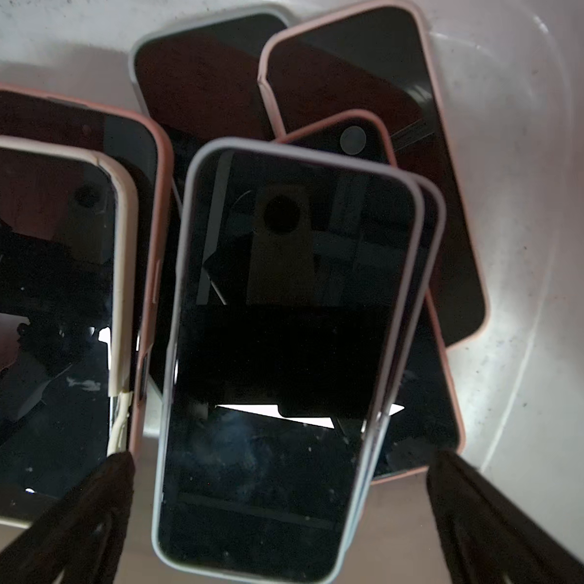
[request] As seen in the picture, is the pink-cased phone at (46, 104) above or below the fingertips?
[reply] above
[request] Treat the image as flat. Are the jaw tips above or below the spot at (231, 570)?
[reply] above
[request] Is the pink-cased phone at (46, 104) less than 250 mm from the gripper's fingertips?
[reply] yep
